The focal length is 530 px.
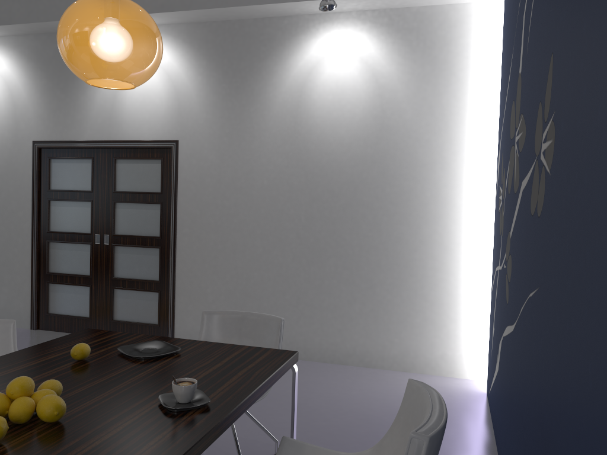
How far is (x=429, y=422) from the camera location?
1581mm

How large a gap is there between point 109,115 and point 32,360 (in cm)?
381

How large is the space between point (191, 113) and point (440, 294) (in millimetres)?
2914

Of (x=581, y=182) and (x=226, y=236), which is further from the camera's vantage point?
(x=226, y=236)

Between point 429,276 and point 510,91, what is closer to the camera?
point 510,91

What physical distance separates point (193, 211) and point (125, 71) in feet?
11.3

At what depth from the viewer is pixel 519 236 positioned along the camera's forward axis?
2.55 meters

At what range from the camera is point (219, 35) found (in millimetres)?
5058

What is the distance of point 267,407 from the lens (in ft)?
12.3

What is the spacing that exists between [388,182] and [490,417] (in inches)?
81.2

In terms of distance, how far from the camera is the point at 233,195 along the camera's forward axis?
5.06 meters

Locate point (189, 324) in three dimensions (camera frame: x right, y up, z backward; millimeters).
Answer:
(-1130, -965, -5234)

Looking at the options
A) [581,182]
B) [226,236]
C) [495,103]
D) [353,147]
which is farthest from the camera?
[226,236]

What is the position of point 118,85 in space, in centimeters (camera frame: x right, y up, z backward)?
(-71, 55, -201)

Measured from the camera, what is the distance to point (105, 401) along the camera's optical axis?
5.62 feet

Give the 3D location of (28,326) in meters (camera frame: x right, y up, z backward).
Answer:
(-3.03, -1.09, -5.78)

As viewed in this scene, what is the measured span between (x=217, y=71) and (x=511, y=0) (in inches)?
107

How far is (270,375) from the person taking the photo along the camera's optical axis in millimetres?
2022

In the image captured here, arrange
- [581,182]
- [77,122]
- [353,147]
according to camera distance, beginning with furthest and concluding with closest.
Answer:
1. [77,122]
2. [353,147]
3. [581,182]

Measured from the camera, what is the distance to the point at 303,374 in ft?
14.8

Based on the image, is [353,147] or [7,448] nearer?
[7,448]

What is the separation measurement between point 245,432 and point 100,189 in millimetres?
3266

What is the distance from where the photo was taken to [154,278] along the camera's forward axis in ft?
17.6
